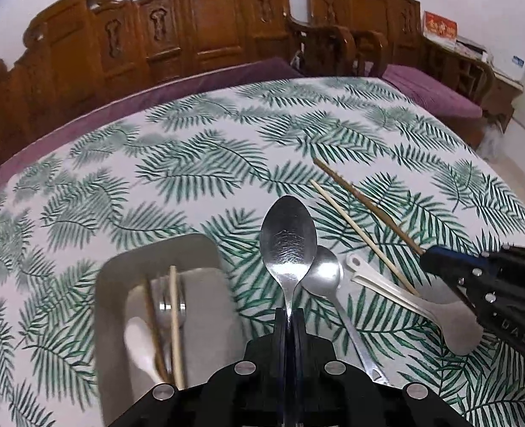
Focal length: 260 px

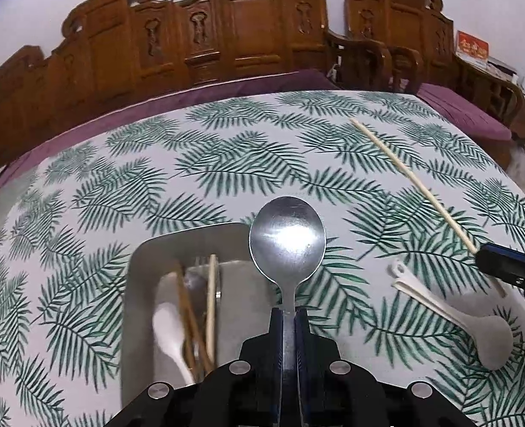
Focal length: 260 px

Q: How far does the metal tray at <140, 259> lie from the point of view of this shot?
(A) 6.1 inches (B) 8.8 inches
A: (B)
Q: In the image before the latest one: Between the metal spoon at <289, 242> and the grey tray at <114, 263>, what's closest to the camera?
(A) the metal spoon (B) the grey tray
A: (A)
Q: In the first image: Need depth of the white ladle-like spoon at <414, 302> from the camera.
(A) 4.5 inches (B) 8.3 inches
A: (B)
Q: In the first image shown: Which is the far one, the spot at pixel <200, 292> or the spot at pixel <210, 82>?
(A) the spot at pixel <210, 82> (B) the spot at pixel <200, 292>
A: (A)
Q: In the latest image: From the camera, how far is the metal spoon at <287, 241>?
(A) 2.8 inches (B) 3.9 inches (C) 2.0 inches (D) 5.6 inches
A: (D)
